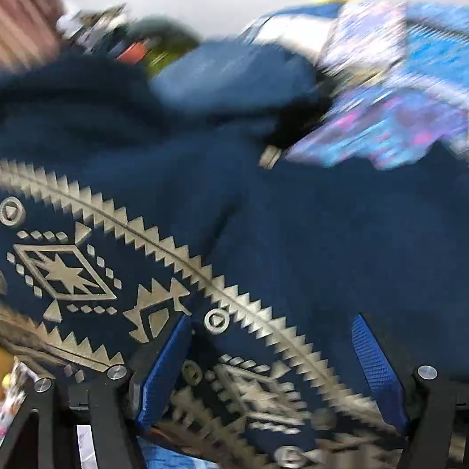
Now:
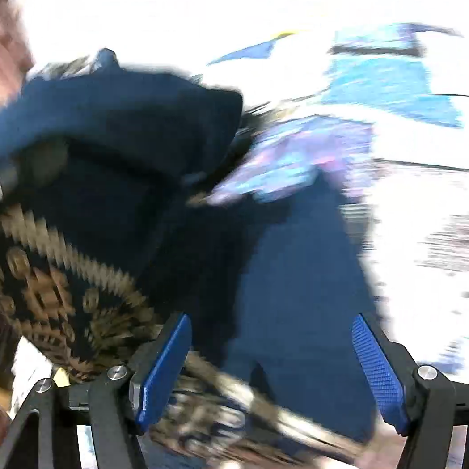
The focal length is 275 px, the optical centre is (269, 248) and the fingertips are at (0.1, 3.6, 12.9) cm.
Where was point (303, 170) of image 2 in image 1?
[397, 142]
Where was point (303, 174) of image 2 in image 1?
[398, 146]
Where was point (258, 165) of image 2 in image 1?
[342, 128]
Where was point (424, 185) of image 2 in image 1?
out of view
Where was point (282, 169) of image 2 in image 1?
[372, 136]
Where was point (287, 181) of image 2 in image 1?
[381, 150]
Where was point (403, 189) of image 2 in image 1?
out of view
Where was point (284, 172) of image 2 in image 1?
[374, 140]
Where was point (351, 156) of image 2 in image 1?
[447, 139]
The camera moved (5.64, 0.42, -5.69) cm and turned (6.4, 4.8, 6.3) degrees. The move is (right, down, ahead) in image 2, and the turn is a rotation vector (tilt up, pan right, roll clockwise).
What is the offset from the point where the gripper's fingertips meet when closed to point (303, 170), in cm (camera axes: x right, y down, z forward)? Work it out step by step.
Match in image 1: (397, 142)
Lens distortion: too large to triangulate
Estimated depth ≈ 32.0 cm
Right of the camera ≈ 4.2 cm
Down from the camera ≈ -9.4 cm
From the fingertips = (right, down, depth) - fingertips = (4.2, -9.4, 32.0) - (0.1, 3.6, 12.9) = (4.1, -13.0, 19.1) cm
Would the fingertips close on that exact spot? no
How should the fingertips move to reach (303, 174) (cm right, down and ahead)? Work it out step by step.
Match in image 1: (398, 146)
Lens distortion: too large to triangulate
Estimated depth ≈ 31.7 cm
Right of the camera ≈ 4.1 cm
Down from the camera ≈ -8.9 cm
From the fingertips = (right, down, depth) - fingertips = (4.1, -8.9, 31.7) - (0.1, 3.6, 12.9) = (4.0, -12.5, 18.8) cm
Would the fingertips close on that exact spot? no
